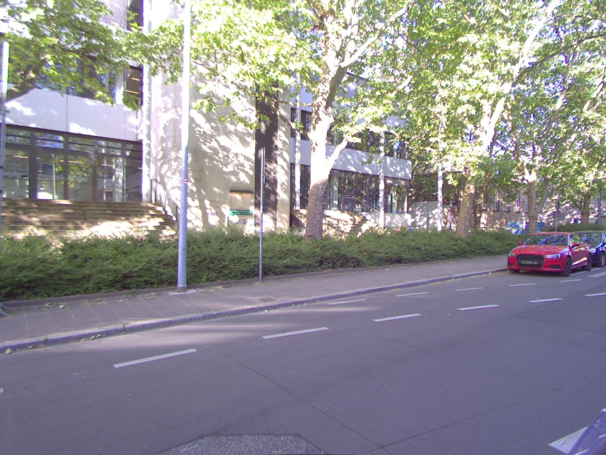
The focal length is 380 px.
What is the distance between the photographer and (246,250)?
996 centimetres

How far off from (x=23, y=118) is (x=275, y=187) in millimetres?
11543

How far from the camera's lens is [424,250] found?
46.1 ft

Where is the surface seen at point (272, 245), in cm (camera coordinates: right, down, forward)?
(-84, 50, 1054)

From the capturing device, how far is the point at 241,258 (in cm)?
957

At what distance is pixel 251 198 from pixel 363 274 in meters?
9.25

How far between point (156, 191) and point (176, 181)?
118 cm

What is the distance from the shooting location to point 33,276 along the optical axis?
6629 mm

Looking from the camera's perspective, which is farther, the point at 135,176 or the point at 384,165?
the point at 384,165

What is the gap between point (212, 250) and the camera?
31.0 feet

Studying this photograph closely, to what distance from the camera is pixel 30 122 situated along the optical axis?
17.0 meters

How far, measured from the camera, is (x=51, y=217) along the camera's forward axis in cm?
1306

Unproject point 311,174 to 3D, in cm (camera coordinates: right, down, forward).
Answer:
(27, -155, 1136)

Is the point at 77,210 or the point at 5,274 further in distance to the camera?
the point at 77,210

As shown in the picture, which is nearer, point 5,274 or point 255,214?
point 5,274

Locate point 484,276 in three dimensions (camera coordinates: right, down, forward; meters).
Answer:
(5.64, 1.48, 11.50)

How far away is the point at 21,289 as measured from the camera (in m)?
6.65

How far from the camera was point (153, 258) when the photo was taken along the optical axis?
835 cm

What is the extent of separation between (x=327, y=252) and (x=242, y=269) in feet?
9.38

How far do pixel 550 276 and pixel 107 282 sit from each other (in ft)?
40.1

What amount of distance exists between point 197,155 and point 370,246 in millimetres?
8868

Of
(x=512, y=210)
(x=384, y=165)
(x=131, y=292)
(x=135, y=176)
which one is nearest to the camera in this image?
(x=131, y=292)

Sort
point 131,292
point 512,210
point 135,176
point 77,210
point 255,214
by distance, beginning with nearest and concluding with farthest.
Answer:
point 131,292
point 77,210
point 255,214
point 135,176
point 512,210
